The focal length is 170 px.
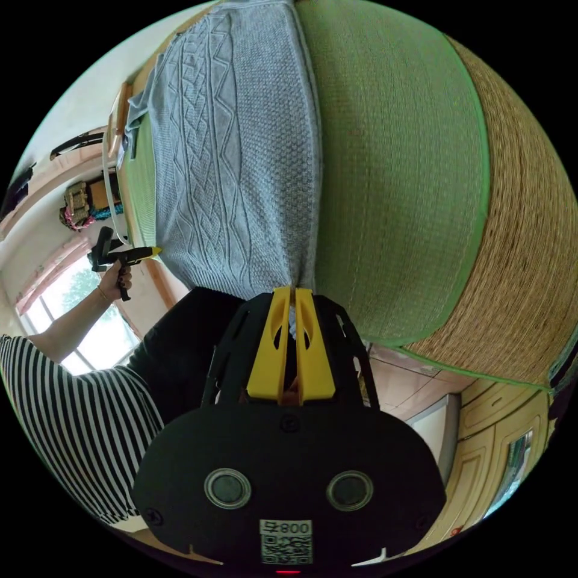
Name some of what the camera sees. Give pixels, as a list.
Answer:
- green mat (391, 168)
- gray knit sweater (241, 150)

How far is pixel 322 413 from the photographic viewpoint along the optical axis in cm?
4.7
